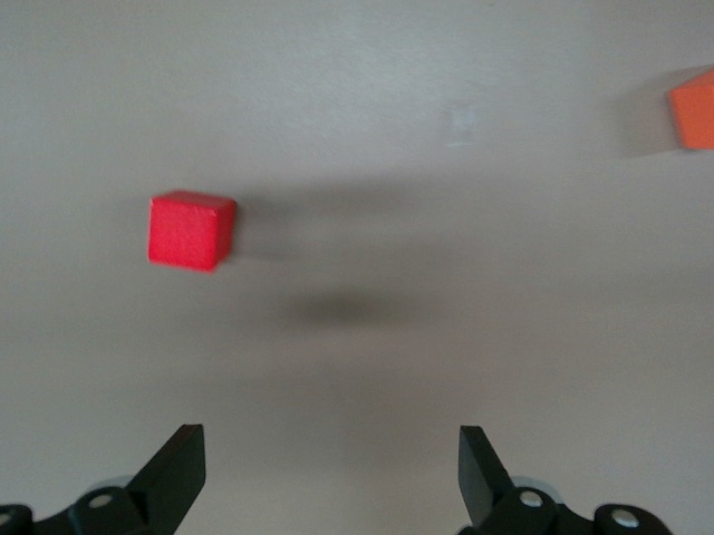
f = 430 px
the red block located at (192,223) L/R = left
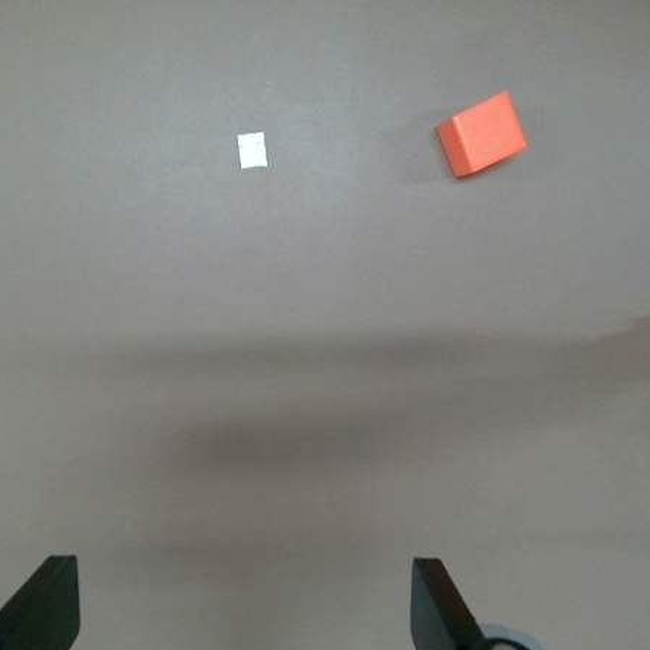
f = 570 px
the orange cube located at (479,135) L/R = right
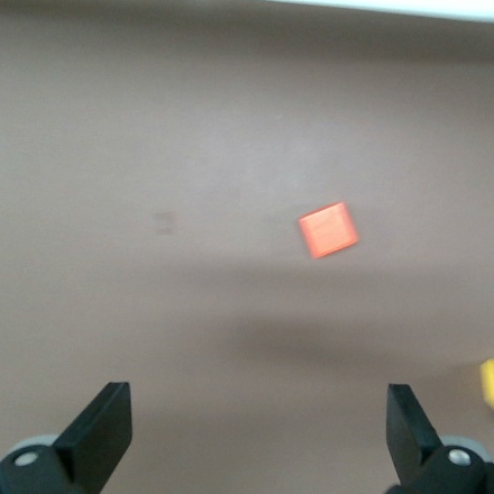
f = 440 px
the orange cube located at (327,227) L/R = right
